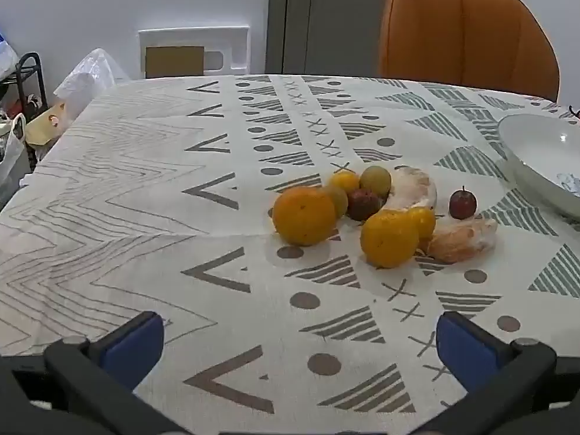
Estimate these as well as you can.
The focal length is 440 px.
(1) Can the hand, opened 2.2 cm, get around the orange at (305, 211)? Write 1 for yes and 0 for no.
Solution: 0
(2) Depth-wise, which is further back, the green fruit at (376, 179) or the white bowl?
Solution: The white bowl sits farther back.
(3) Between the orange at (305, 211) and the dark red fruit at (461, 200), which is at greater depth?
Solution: The dark red fruit is further.
